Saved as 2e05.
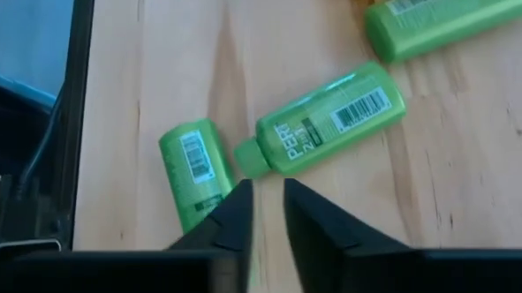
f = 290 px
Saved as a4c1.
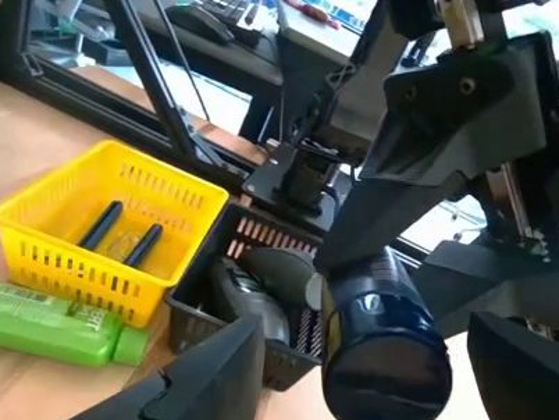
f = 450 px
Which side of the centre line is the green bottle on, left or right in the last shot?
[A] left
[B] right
[A] left
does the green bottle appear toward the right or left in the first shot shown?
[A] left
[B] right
[B] right
